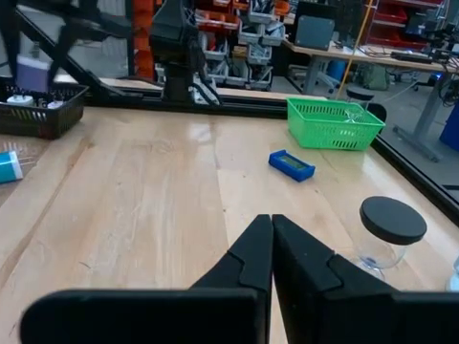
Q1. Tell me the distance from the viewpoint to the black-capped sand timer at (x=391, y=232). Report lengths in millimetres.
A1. 212

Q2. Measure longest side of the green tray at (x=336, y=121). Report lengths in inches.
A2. 6.3

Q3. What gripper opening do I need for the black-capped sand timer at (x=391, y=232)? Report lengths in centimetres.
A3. 5.6

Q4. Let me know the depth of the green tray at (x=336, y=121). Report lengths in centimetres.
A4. 51.3

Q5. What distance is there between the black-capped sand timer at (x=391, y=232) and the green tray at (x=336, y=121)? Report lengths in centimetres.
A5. 33.0

